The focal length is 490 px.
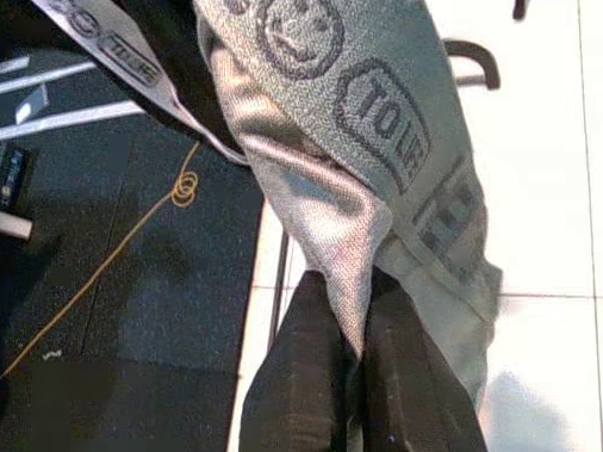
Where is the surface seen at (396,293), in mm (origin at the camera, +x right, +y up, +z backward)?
(17, -12, -85)

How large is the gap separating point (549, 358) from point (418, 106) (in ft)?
2.47

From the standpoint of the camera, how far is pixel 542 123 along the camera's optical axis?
841 millimetres

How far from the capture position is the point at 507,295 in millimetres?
783

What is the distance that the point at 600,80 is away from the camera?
0.82 meters

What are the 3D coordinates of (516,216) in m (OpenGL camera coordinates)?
(0.365, 0.016, -0.812)

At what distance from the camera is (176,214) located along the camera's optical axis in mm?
1127

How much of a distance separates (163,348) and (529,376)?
2.301ft

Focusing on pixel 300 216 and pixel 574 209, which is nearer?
pixel 300 216

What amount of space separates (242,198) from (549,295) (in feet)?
2.06

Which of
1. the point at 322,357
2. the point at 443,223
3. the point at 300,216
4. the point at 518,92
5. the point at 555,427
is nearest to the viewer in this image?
the point at 322,357

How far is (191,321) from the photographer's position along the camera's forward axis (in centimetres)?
101.0

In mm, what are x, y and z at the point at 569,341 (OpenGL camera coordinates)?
(405, -175, -722)

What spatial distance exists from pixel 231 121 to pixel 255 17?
0.02m

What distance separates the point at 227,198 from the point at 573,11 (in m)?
0.77

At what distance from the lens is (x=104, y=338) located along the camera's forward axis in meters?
1.10

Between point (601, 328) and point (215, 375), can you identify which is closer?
point (601, 328)

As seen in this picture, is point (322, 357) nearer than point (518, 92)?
Yes

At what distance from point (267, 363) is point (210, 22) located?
60mm

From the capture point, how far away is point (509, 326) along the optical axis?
0.77 metres

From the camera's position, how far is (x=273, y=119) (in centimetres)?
9.1

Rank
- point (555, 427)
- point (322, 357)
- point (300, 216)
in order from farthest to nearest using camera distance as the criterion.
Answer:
point (555, 427) > point (300, 216) > point (322, 357)

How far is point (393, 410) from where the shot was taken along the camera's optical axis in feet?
0.21
